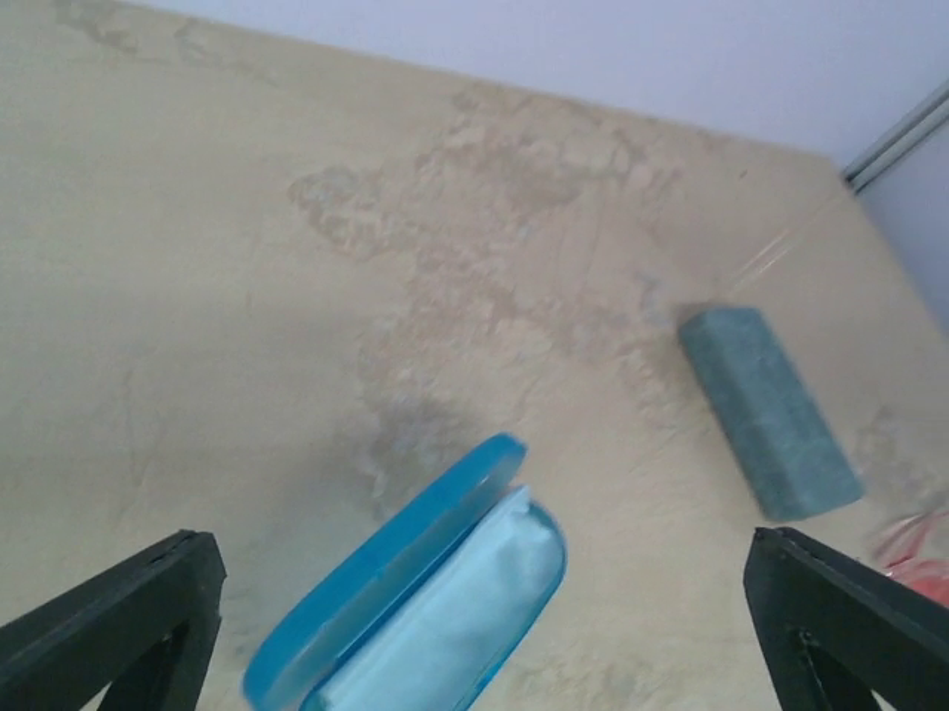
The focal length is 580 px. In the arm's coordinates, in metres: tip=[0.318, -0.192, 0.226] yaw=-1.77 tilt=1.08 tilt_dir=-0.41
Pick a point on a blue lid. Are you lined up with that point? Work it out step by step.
Blue lid: at (321, 633)
Spot straight below the gripper: (324, 671)
Offset right in the image ~ -0.008 m
Offset up in the image ~ 0.009 m
Image right, in the arm's axes = (cos(yaw), sin(yaw)) = (cos(-1.77), sin(-1.77)) = (-0.198, -0.980)
Image up, in the arm's axes = (-sin(yaw), cos(yaw)) = (0.980, -0.198)
Move = offset right * image right + offset up * image up = -0.008 * (-0.198, -0.980) + 0.009 * (0.980, -0.198) = (0.010, 0.006) m
New position = tip + move = (0.318, -0.192) + (0.010, 0.006) = (0.328, -0.186) m
Length of the move = sqrt(0.010**2 + 0.006**2) = 0.012 m
Lined up (within 0.02 m)? 0.012 < 0.02, so yes
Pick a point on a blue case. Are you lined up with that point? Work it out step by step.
Blue case: at (472, 556)
Spot straight below the gripper: (324, 671)
Offset right in the image ~ 0.071 m
Offset up in the image ~ 0.058 m
Image right, in the arm's axes = (cos(yaw), sin(yaw)) = (cos(-1.77), sin(-1.77)) = (-0.198, -0.980)
Image up, in the arm's axes = (-sin(yaw), cos(yaw)) = (0.980, -0.198)
Move = offset right * image right + offset up * image up = 0.071 * (-0.198, -0.980) + 0.058 * (0.980, -0.198) = (0.043, -0.081) m
New position = tip + move = (0.318, -0.192) + (0.043, -0.081) = (0.361, -0.273) m
Length of the move = sqrt(0.043**2 + (-0.081)**2) = 0.092 m
Lined up (within 0.02 m)? 0.092 >= 0.02, so no
